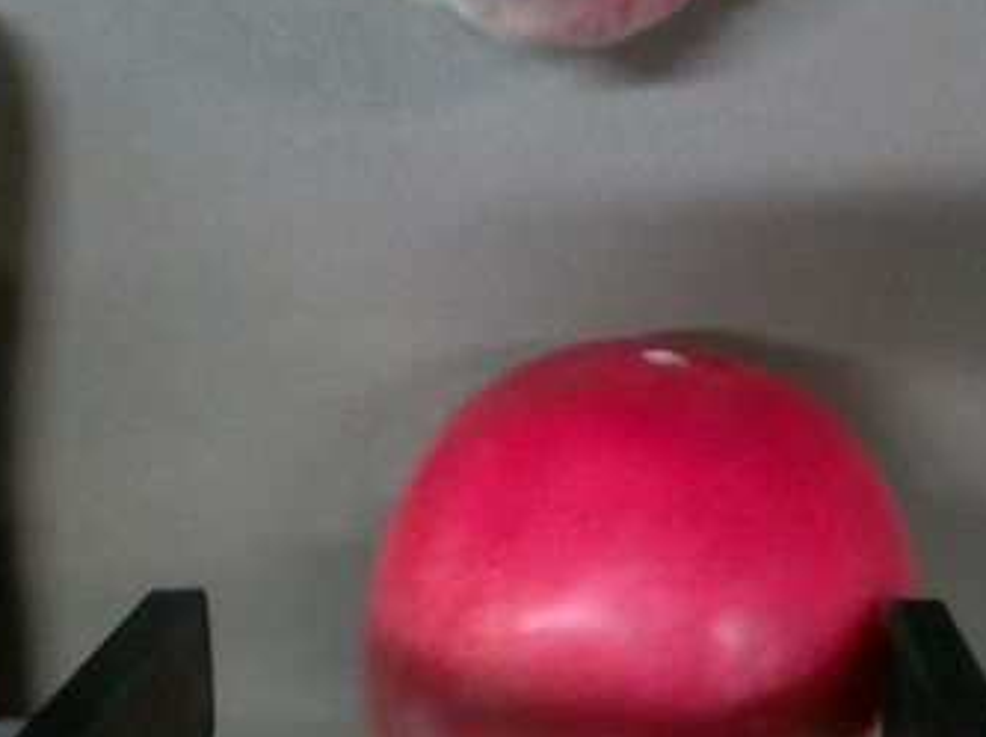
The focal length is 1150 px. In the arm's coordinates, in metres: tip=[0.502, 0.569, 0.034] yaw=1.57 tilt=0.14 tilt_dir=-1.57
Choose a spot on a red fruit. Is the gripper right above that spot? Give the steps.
Red fruit: pixel (644, 617)
Going straight down, the gripper lands at: (556, 622)
Error right in the picture ≈ 0.016 m
Error up in the picture ≈ 0.015 m
Picture right, in the arm's axes = (cos(yaw), sin(yaw)) = (cos(1.57), sin(1.57)) = (0.001, 1.000)
Picture up, in the arm's axes = (-sin(yaw), cos(yaw)) = (-1.000, 0.001)
Move = error right × picture right + error up × picture up = 0.016 × (0.001, 1.000) + 0.015 × (-1.000, 0.001) = (-0.015, 0.016) m
Goal = tip + move = (0.502, 0.569) + (-0.015, 0.016) = (0.487, 0.585) m
Distance to move = √((-0.015)² + 0.016²) = 0.022 m
Lined up (within 0.02 m)? 0.022 ≥ 0.02, so no
